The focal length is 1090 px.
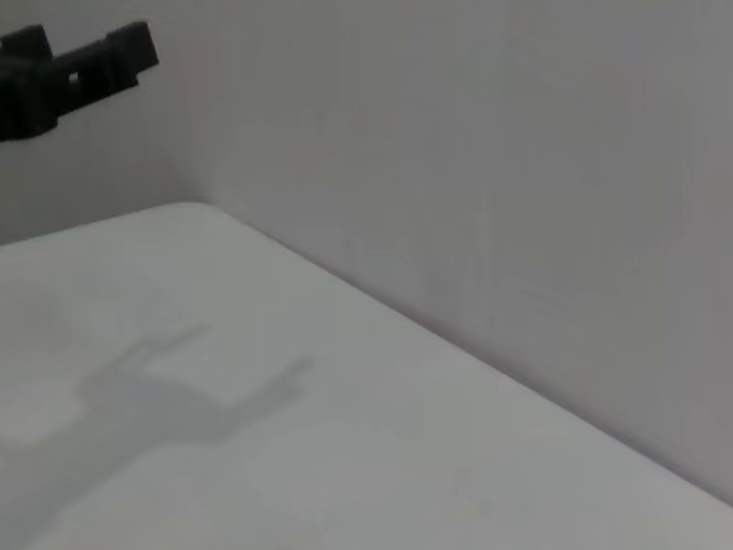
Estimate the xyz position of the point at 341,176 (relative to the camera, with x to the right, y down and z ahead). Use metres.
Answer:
(-0.015, -0.057, 0.626)

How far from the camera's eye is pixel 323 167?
0.637 metres

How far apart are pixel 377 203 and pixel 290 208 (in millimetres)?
84

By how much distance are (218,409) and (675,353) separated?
0.702ft

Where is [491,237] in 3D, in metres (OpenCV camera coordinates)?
(0.063, -0.019, 0.547)

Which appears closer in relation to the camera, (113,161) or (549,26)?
(549,26)

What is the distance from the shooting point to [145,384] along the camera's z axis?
54.6cm

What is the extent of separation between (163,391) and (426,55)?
8.28 inches

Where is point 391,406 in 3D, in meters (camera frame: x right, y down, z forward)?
(0.012, 0.064, 0.534)

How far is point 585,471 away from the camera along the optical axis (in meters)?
0.493

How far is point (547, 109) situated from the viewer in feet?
1.618

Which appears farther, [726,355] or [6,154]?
[6,154]

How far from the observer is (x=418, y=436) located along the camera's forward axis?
20.18 inches

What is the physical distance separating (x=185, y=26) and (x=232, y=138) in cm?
7.8

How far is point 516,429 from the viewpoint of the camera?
1.703 feet

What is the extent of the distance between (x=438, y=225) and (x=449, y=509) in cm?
16.6

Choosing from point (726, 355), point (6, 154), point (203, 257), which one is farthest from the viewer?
point (6, 154)

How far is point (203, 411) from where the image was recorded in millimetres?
526

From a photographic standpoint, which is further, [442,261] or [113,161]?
[113,161]

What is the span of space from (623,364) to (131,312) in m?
0.271

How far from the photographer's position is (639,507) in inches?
18.56

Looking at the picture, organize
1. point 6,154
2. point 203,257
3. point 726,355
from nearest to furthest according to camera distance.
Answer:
point 726,355 < point 203,257 < point 6,154

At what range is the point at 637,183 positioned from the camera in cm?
46.6
